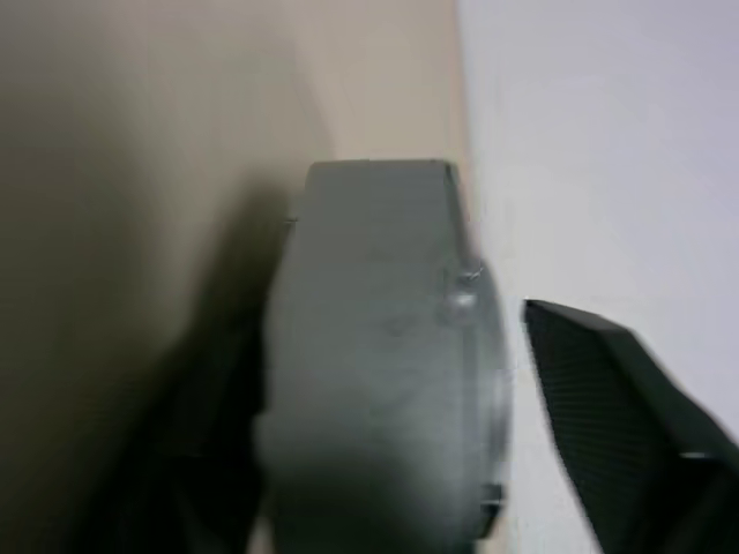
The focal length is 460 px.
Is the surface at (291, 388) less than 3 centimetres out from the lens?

no

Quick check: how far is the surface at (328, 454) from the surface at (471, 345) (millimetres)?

25 millimetres

